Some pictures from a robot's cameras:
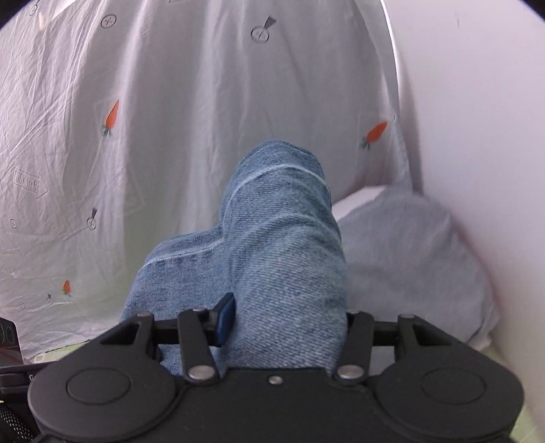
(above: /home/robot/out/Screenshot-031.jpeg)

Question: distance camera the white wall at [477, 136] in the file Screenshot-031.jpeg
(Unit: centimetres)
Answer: 22.8

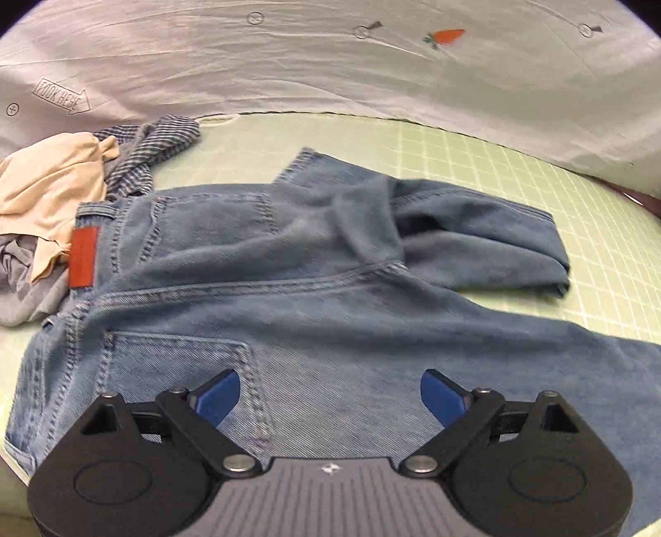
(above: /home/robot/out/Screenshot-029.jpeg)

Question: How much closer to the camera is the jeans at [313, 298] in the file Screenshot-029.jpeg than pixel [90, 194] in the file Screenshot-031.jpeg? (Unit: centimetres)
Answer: 17.9

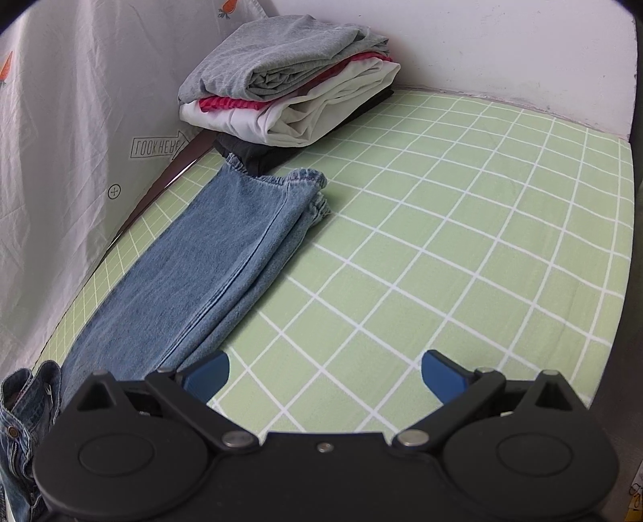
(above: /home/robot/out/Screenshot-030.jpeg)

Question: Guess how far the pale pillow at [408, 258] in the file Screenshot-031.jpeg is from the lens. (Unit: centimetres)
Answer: 30.2

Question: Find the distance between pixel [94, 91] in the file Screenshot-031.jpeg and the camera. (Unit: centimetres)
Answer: 30.2

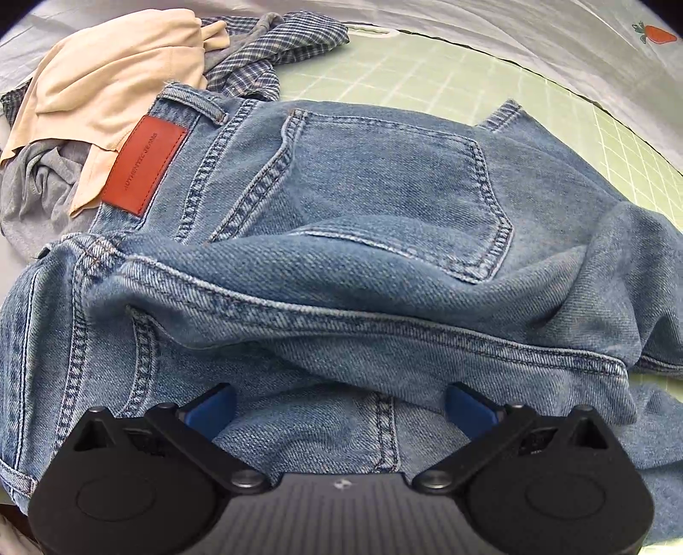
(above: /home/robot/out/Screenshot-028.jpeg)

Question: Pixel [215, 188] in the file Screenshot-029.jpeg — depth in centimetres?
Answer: 30.6

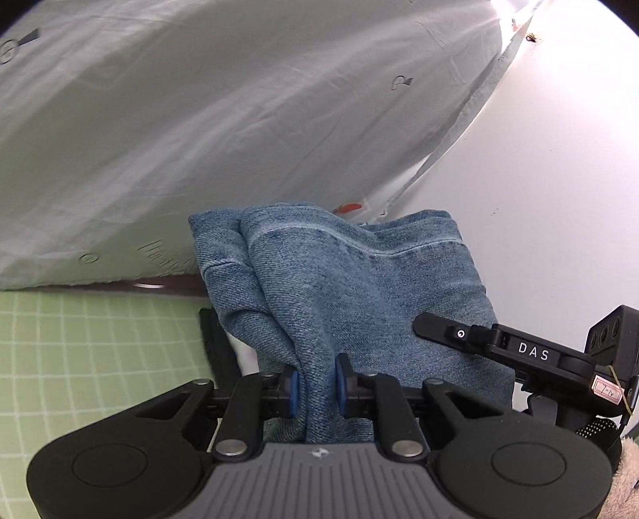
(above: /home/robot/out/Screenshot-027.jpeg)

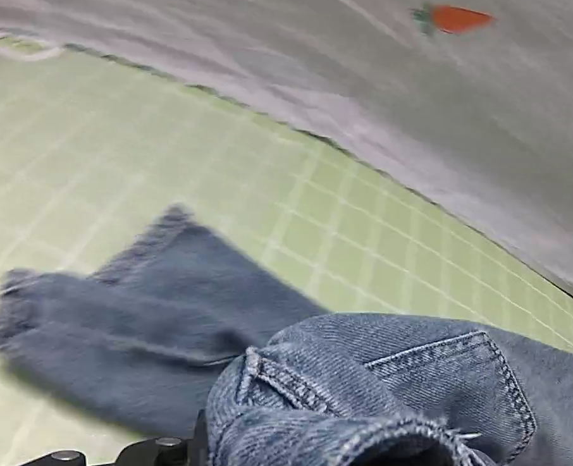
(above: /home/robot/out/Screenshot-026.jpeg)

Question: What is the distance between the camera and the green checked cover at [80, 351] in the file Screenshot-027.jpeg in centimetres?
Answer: 28.7

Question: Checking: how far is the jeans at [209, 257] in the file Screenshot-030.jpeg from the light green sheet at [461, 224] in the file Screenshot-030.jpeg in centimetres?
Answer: 24.7

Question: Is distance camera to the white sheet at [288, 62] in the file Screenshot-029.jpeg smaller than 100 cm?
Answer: yes

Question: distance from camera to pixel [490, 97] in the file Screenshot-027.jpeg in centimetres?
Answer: 41.8

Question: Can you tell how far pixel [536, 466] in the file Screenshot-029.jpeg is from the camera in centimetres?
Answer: 5.0

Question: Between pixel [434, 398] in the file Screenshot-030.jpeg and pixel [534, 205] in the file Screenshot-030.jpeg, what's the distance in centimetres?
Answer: 17.9

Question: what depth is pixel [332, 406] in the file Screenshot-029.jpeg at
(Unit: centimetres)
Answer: 19.6

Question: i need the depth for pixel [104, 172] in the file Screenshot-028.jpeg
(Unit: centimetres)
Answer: 18.7

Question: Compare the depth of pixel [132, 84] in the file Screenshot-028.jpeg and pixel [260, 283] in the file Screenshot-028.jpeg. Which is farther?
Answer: pixel [132, 84] in the file Screenshot-028.jpeg

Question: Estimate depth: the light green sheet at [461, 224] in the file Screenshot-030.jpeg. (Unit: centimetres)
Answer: 22.0

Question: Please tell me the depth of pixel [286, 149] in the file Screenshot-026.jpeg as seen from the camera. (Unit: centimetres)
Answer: 45.7

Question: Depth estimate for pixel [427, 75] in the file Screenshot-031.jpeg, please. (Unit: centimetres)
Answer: 26.4

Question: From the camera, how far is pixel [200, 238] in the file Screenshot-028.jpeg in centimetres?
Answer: 15.4

